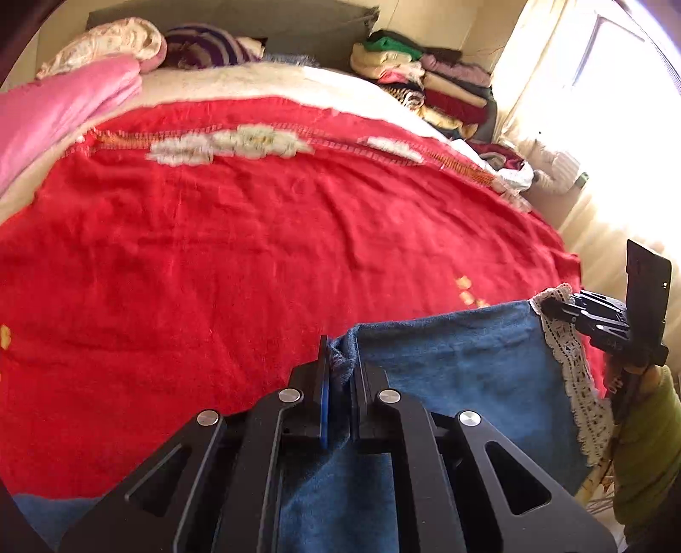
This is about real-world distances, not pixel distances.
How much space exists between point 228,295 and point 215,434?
0.101m

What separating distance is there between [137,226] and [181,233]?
39 millimetres

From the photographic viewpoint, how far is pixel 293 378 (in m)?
0.092

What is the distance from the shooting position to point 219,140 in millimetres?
270

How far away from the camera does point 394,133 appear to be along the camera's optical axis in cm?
46.1

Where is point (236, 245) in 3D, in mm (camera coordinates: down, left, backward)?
(-24, 71, -170)

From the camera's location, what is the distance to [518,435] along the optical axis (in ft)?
0.414

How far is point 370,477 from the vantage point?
9.5cm

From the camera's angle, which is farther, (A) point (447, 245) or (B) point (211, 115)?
(B) point (211, 115)

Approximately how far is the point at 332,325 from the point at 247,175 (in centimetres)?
16.3

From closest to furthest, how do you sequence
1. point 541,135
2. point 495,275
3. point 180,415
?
point 180,415 → point 495,275 → point 541,135

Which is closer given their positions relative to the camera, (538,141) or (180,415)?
(180,415)

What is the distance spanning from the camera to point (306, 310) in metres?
0.159

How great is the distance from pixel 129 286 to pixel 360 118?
1.757 feet

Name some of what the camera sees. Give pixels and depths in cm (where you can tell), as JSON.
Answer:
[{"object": "bright window", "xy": [604, 85]}, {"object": "pink blanket", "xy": [55, 111]}, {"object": "red blanket", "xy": [255, 238], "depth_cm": 18.0}]

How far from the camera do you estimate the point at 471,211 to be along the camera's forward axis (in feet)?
1.084

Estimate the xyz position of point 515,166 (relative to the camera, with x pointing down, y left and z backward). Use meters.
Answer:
(-0.683, -1.053, -1.183)

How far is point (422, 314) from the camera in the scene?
0.185 meters
